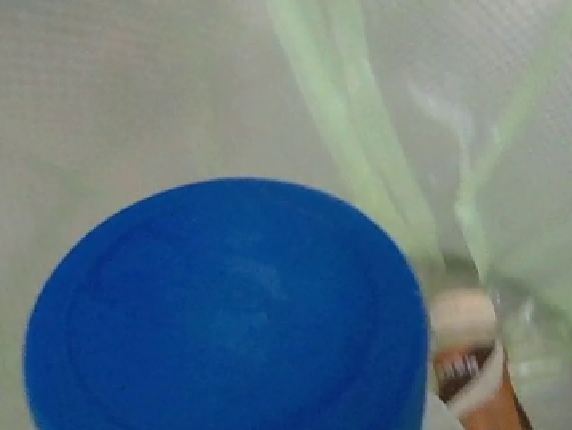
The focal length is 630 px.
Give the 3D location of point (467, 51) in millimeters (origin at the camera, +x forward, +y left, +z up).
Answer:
(165, -46, 41)

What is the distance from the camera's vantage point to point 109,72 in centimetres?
14.3

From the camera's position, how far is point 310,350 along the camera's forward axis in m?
0.064

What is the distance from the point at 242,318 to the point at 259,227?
0.039 ft

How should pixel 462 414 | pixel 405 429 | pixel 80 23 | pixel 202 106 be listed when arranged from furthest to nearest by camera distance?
pixel 462 414, pixel 202 106, pixel 80 23, pixel 405 429

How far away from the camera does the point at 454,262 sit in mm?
328

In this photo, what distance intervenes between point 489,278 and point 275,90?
20.4cm

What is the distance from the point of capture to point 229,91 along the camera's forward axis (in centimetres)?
16.6

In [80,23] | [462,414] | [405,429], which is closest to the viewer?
[405,429]

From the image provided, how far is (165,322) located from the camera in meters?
0.067

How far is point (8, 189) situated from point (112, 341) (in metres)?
0.094

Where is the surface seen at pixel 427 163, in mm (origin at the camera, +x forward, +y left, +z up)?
(226, -50, 18)

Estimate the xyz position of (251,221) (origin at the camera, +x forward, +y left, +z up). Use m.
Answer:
(0.074, 0.004, -0.001)

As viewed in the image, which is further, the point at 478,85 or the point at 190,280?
the point at 478,85

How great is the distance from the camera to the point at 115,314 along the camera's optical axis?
6.7 centimetres

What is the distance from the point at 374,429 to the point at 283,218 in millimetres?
27

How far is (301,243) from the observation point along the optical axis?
7.2 cm

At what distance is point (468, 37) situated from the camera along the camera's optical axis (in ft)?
0.522

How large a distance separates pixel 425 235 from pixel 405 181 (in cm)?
6.4

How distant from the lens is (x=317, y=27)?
0.154 meters

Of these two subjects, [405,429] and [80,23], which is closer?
[405,429]

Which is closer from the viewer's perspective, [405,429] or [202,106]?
[405,429]
